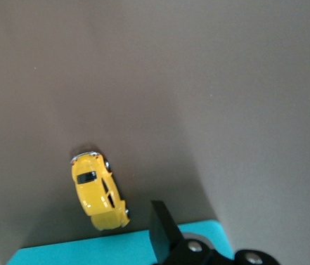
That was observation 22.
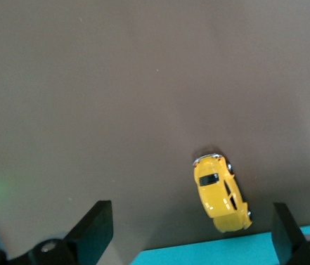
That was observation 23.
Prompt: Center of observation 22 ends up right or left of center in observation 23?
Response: right

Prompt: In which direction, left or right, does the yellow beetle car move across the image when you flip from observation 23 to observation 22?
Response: left

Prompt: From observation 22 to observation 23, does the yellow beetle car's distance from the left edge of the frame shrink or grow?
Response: grow

